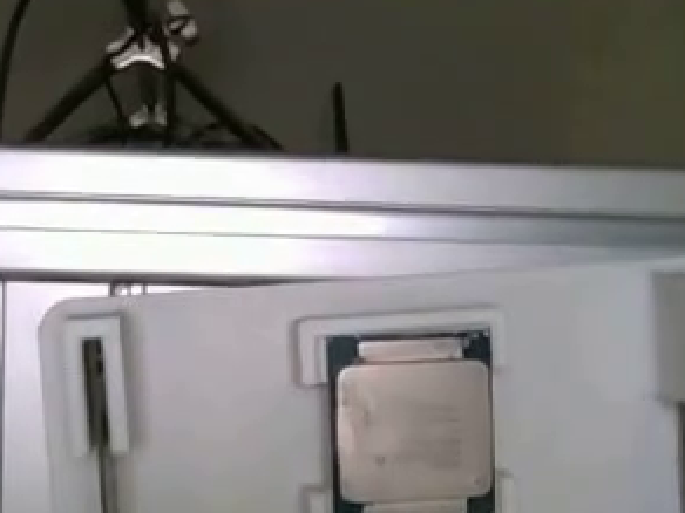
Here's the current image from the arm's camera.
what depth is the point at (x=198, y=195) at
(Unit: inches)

10.3in

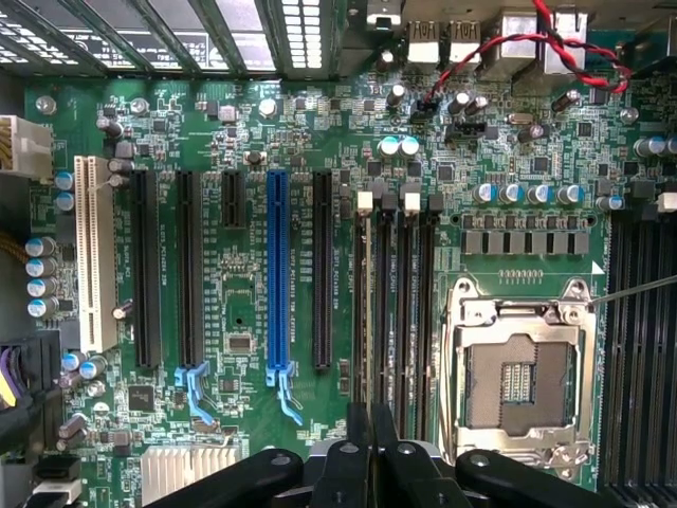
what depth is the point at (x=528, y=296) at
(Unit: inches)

8.0in

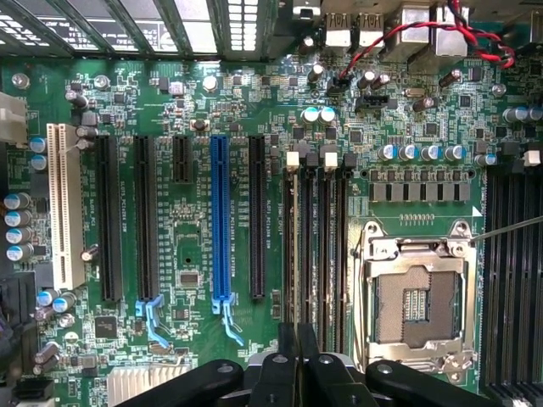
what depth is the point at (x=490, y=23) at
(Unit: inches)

7.2in

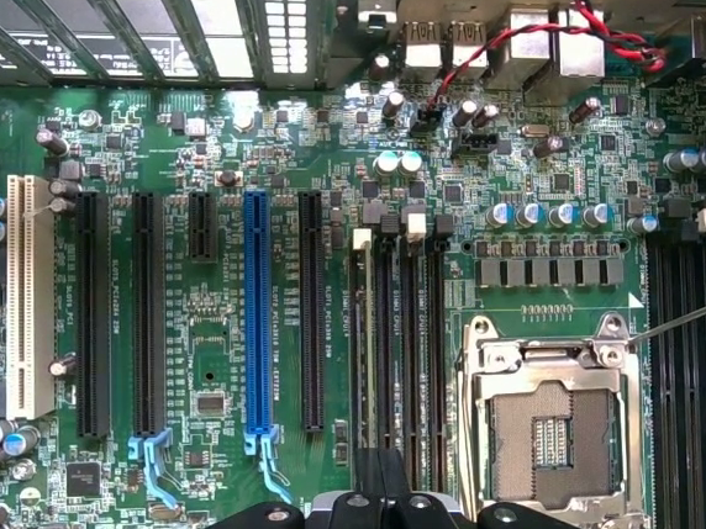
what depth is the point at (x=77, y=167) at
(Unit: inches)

7.3in

